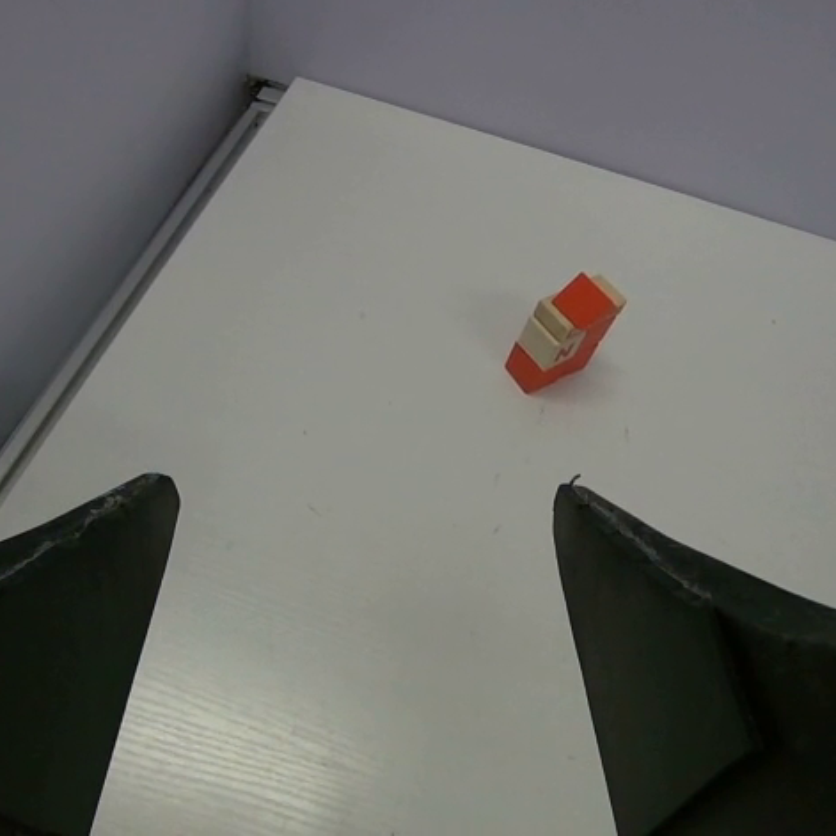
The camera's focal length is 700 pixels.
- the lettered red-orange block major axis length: 9.5 cm.
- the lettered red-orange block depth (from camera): 45.6 cm.
